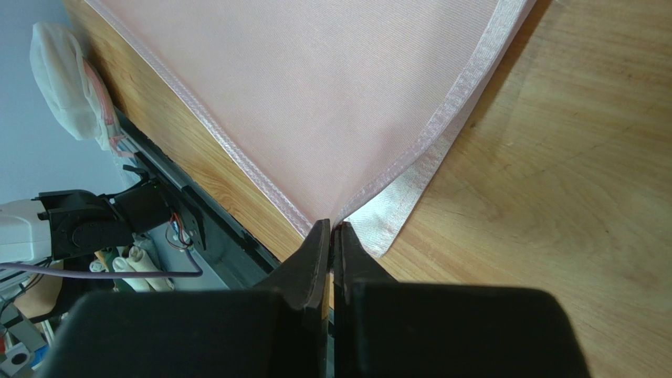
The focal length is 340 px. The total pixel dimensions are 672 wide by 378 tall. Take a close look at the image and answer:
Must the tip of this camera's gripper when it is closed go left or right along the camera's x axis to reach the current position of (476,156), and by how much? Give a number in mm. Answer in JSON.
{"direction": "right", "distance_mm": 58}

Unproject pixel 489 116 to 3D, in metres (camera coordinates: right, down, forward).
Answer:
(0.058, -0.026, 0.124)

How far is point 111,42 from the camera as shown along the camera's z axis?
0.410 metres

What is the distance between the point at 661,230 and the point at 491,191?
0.051m

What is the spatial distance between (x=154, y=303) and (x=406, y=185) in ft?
0.475

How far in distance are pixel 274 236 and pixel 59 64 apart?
0.396 m

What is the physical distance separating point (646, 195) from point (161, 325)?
5.16 inches

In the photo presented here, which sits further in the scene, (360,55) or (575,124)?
(360,55)

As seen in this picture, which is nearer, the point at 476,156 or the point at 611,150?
the point at 611,150

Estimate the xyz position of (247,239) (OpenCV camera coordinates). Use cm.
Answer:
(-9.6, 5.8, 38.2)

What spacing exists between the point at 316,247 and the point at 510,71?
0.087 meters

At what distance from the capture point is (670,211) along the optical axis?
9.9cm

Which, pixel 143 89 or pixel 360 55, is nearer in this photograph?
pixel 360 55

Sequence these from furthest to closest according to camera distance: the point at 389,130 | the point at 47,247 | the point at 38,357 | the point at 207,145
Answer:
1. the point at 38,357
2. the point at 47,247
3. the point at 207,145
4. the point at 389,130

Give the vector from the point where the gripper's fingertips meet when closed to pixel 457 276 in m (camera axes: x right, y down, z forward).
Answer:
(0.064, 0.028, 0.020)

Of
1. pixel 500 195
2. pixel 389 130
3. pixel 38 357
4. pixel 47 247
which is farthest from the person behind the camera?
pixel 38 357

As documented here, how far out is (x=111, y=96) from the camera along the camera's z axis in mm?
525

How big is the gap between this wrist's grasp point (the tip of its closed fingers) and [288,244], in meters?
0.153

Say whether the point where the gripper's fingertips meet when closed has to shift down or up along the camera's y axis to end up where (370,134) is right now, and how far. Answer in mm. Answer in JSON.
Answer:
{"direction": "up", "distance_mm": 43}

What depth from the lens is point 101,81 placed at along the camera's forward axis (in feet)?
1.583

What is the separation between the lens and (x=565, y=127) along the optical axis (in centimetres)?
10.9

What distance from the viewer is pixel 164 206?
47.7 centimetres

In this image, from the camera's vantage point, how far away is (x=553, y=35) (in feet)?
0.330

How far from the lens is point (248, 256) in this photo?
374 mm

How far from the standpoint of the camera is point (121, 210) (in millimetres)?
446

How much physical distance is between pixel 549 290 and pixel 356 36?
134mm

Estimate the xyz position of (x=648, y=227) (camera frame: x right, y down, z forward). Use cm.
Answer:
(9.8, 1.2, 10.4)
